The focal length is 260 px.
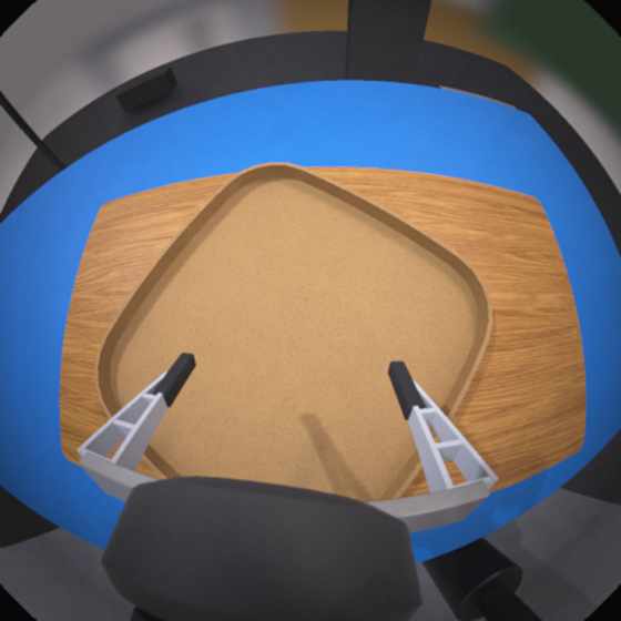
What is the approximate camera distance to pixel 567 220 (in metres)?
0.23

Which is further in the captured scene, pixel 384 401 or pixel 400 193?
pixel 400 193

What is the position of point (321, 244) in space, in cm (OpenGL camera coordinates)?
(0.9, 5.8, -22.1)

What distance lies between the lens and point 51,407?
18.6 centimetres

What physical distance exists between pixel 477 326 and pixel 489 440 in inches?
4.17

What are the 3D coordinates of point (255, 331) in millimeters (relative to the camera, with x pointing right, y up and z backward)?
(-44, -16, -202)

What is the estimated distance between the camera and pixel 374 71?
0.77 m

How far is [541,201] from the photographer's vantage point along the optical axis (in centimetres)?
24.2

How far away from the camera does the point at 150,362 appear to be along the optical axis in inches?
7.75

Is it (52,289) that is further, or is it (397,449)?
(52,289)

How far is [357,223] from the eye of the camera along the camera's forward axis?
22.6 cm

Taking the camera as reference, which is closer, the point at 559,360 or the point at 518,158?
the point at 559,360

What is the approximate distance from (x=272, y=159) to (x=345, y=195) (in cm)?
10.8

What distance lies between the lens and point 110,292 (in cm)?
22.1

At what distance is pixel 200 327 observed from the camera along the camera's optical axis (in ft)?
0.67

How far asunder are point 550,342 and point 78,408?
520 mm

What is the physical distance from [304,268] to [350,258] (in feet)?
0.14
